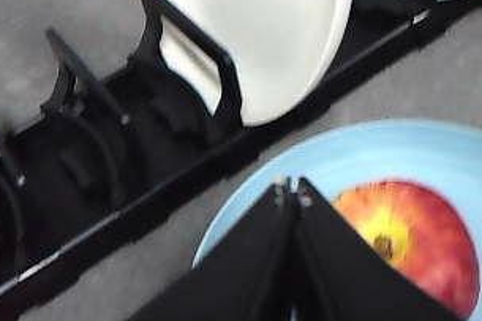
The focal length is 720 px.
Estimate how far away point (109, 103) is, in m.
0.395
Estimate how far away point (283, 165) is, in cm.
39.3
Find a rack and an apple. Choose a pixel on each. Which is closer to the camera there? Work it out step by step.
Rack: pixel (35, 201), depth ≈ 40.6 cm
Apple: pixel (403, 220), depth ≈ 29.7 cm
Comparison: 29.7 < 40.6
Closer to the camera: apple
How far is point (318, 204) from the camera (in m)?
0.118
